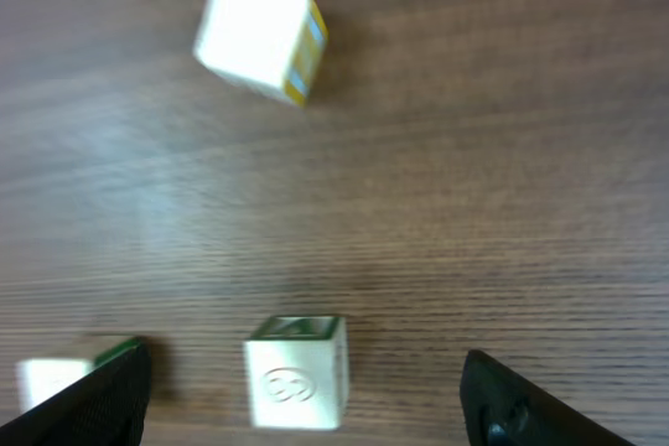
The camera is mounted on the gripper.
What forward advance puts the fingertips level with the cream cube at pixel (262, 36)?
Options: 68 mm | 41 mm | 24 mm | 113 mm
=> 68 mm
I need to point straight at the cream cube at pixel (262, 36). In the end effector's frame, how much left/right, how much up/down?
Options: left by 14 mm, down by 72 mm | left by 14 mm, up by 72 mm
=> left by 14 mm, up by 72 mm
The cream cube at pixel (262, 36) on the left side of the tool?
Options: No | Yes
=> Yes
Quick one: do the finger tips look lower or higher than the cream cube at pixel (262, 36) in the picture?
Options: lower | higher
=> lower
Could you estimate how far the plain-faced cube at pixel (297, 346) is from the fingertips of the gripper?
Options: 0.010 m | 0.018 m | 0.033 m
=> 0.033 m
